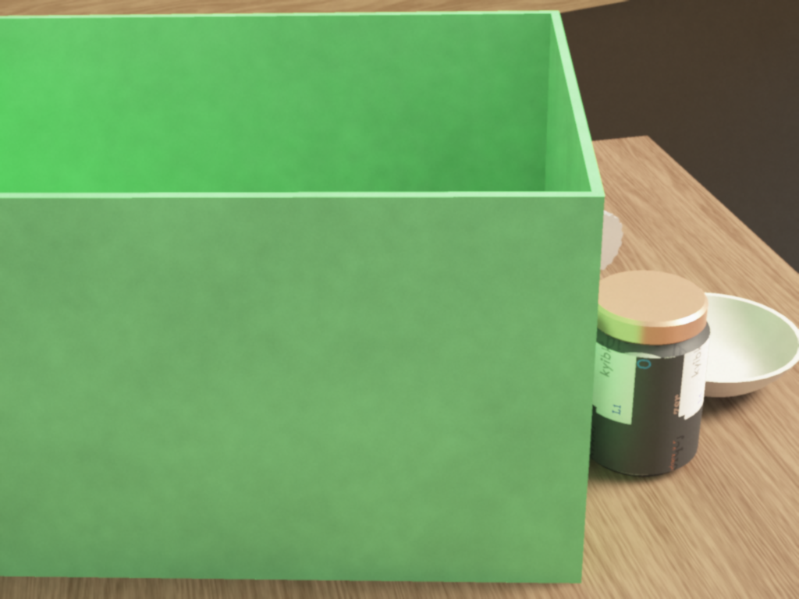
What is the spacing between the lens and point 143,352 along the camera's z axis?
23.69 inches

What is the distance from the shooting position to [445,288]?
1.897ft

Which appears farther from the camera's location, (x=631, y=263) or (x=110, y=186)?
(x=631, y=263)

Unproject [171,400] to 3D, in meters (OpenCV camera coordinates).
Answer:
(-0.111, 0.049, 0.614)

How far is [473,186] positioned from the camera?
873mm

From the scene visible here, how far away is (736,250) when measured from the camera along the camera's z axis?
3.273 ft

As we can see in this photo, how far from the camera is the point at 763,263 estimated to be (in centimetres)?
97.7

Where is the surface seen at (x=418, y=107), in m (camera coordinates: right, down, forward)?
(0.013, -0.129, 0.847)

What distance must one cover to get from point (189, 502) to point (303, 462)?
65mm

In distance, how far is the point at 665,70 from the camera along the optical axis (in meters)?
4.12

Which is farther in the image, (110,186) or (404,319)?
(110,186)

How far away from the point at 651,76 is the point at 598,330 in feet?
11.53

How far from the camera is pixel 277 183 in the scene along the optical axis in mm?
878

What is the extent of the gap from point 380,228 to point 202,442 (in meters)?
0.15

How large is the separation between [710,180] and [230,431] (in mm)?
2860

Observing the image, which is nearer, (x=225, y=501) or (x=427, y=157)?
(x=225, y=501)

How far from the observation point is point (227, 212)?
56.5 centimetres
